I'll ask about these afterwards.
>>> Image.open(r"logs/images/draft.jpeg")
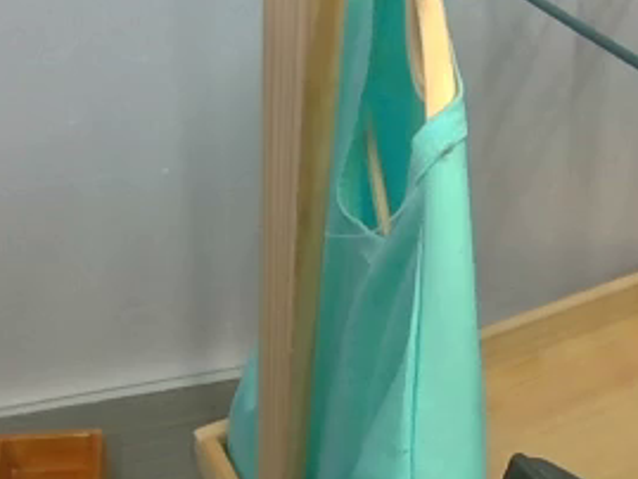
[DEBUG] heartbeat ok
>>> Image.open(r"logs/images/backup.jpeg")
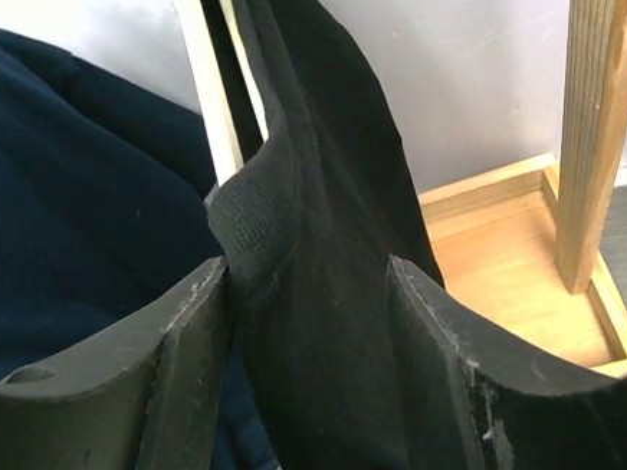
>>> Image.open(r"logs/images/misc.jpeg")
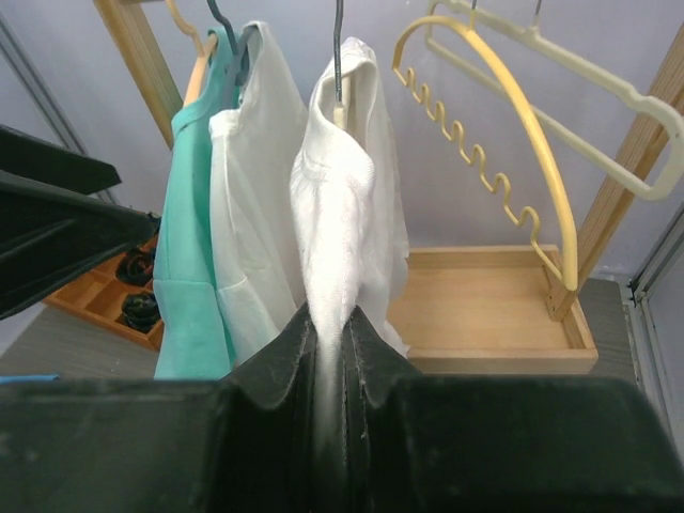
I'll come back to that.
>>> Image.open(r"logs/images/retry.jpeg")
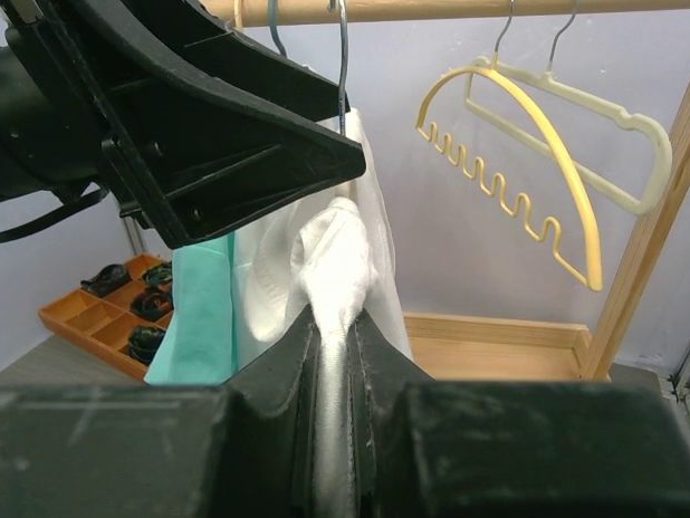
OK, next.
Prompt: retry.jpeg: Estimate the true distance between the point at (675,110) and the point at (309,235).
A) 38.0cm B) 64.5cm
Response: B) 64.5cm

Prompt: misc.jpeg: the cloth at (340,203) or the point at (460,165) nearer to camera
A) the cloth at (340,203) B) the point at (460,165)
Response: A) the cloth at (340,203)

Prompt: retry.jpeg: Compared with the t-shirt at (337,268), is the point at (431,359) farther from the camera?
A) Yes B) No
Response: A) Yes

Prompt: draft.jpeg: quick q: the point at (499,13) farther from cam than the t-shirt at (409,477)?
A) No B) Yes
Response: B) Yes

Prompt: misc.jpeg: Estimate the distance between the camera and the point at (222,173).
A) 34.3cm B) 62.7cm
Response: A) 34.3cm

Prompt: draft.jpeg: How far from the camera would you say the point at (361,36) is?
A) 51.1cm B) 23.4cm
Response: A) 51.1cm

